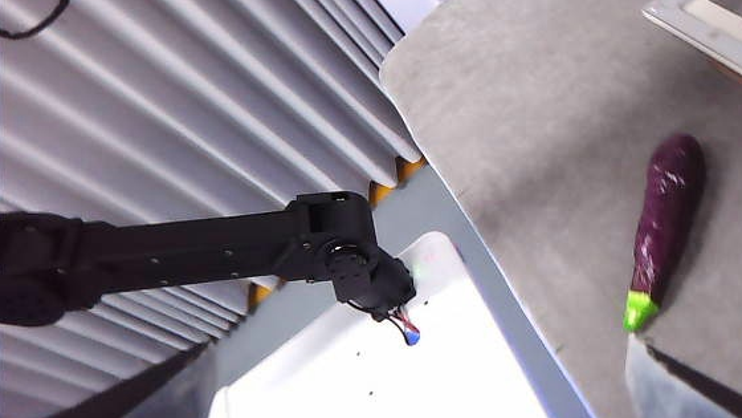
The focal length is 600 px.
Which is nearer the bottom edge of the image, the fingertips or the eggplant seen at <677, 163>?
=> The fingertips
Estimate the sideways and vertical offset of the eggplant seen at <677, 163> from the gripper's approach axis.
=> Right 20.0 cm, down 4.5 cm
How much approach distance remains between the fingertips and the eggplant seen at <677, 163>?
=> 35.8 cm
